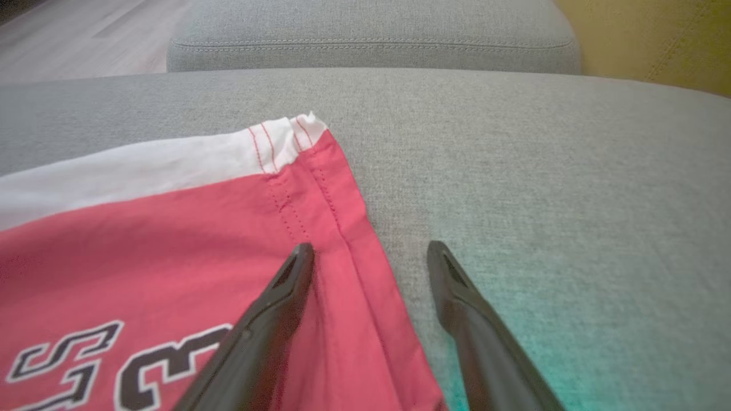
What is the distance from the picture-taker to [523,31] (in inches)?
12.34

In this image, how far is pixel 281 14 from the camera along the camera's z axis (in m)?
0.327

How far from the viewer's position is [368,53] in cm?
32.0

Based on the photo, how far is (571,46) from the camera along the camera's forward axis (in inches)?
12.98

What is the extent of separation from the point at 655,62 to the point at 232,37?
0.493 m

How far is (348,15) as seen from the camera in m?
0.320

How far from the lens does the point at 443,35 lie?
312 mm

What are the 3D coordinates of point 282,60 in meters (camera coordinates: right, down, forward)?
(-0.097, -0.196, 0.326)

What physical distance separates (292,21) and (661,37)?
41.9cm

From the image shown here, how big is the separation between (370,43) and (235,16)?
0.171 m

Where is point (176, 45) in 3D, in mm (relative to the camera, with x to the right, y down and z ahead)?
(-237, -229, 341)

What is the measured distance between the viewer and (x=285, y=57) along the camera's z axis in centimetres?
32.4

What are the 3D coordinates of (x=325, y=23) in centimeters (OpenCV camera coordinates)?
(-4.6, -23.7, 32.0)

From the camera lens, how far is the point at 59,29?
52.81 inches

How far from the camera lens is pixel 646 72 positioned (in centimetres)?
31.4
